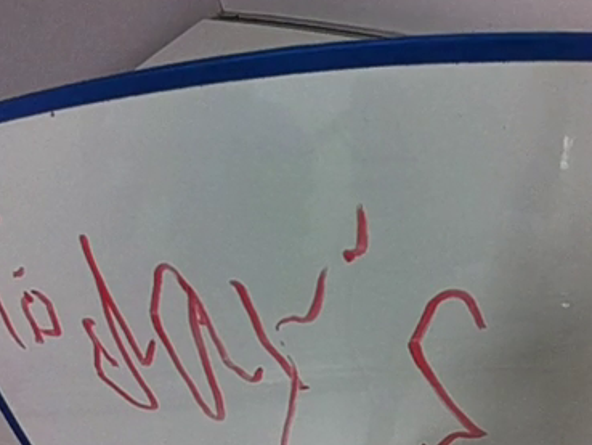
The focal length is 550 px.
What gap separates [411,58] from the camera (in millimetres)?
104

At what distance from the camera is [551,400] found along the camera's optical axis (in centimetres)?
13.2

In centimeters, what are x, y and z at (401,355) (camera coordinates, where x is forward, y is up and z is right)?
(13.7, -3.4, 2.7)

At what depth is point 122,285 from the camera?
0.496ft

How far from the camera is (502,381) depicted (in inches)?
5.23

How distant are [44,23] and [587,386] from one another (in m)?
0.611

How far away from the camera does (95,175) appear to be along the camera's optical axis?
13.6 centimetres

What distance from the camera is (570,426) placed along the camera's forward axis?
0.439 ft

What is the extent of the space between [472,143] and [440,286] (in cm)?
3.6

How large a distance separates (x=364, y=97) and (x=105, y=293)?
9.4cm

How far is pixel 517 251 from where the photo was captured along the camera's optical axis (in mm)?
116

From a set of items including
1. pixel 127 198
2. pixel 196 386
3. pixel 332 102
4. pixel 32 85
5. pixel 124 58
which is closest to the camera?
pixel 332 102

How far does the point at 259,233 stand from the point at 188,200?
19 millimetres

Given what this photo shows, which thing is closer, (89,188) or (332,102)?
(332,102)

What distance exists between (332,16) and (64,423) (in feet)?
1.783

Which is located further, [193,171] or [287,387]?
[287,387]

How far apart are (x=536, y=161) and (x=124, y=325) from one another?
0.399 feet

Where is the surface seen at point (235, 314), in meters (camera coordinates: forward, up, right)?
(0.145, -0.024, -0.016)

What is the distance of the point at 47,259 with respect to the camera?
0.155 metres

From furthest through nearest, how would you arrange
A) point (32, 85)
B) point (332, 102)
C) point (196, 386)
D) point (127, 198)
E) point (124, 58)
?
1. point (124, 58)
2. point (32, 85)
3. point (196, 386)
4. point (127, 198)
5. point (332, 102)

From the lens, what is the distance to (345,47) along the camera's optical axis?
106mm

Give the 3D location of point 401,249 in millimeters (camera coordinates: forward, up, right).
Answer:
(124, -6, 24)

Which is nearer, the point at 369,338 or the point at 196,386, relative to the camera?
the point at 369,338
